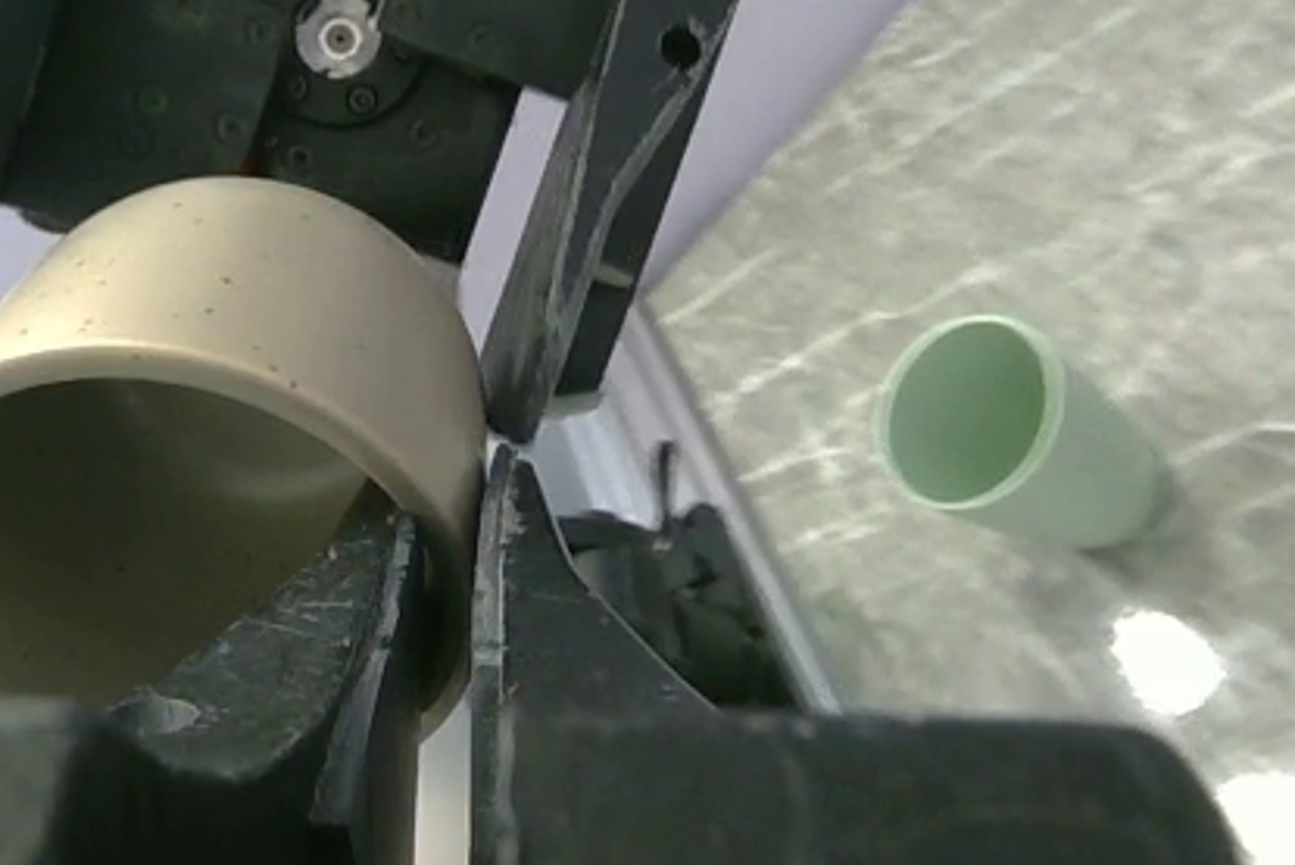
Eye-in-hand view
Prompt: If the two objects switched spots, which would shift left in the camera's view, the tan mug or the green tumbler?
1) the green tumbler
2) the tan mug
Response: 1

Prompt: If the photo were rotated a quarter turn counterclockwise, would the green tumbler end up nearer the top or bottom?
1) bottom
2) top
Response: 2

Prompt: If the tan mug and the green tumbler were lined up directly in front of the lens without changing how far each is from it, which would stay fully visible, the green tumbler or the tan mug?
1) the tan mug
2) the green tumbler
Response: 1

